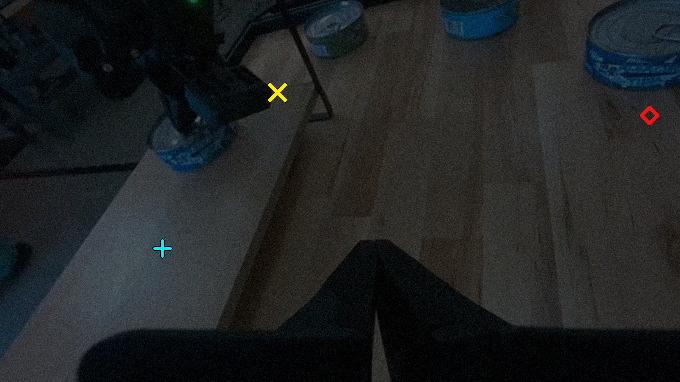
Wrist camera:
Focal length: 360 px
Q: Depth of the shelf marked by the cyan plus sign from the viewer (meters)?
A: Approximately 0.303 meters
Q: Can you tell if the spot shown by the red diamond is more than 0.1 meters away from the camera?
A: Yes
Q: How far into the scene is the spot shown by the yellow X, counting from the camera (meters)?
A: Approximately 0.397 meters
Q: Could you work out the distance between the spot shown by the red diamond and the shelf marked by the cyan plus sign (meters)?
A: Approximately 0.397 meters
